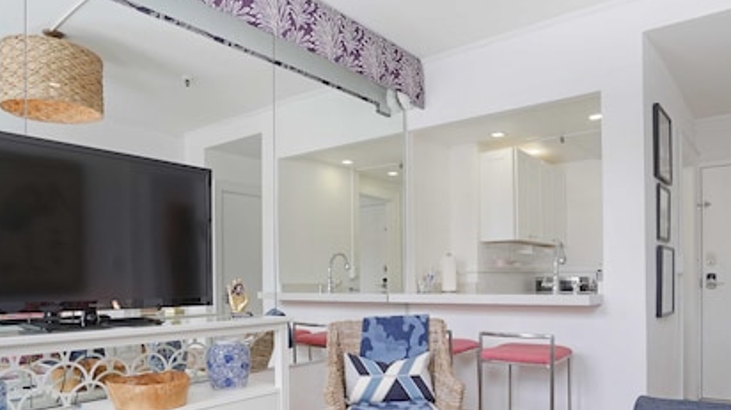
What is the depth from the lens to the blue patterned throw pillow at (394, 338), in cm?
288.1
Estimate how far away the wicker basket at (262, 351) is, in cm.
268.2
